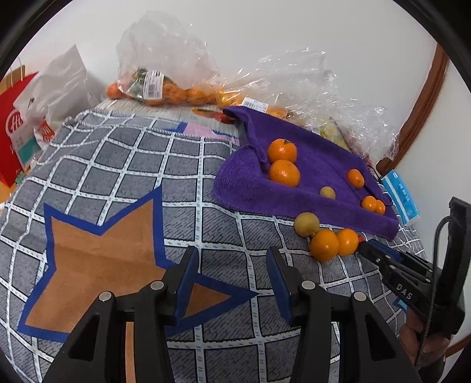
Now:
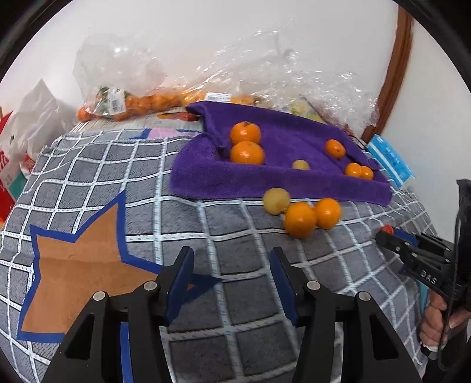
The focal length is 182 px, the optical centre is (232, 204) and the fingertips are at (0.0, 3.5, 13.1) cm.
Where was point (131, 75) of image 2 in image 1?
[177, 63]
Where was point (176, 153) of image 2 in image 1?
[216, 158]
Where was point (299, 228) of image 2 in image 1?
[324, 254]
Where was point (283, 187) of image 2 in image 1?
[314, 213]
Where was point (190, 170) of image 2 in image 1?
[235, 181]
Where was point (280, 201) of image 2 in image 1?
[310, 226]
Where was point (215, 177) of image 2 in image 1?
[255, 193]
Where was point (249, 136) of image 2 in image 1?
[287, 155]
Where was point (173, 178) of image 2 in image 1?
[216, 186]
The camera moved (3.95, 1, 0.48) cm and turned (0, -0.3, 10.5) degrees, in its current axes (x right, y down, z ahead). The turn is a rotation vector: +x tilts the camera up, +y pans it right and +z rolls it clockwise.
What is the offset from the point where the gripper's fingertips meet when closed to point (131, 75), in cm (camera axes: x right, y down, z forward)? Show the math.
In image 1: (177, 63)
Lens distortion: too large to triangulate
Estimated depth ≈ 17.9 cm
Right of the camera ≈ -14.5 cm
Down from the camera ≈ -18.5 cm
From the fingertips = (right, down, depth) − fingertips = (-14.5, -18.5, 17.9) − (0.0, 3.5, 13.1) = (-14.5, -22.0, 4.8) cm
Between the fingers? no
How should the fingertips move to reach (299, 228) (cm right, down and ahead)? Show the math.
In image 1: (324, 254)
Lens distortion: too large to triangulate
Estimated depth ≈ 15.5 cm
Right of the camera ≈ 6.0 cm
Down from the camera ≈ 2.2 cm
From the fingertips = (right, down, depth) − fingertips = (6.0, 2.2, 15.5) − (0.0, 3.5, 13.1) = (6.0, -1.3, 2.4) cm
Between the fingers? no
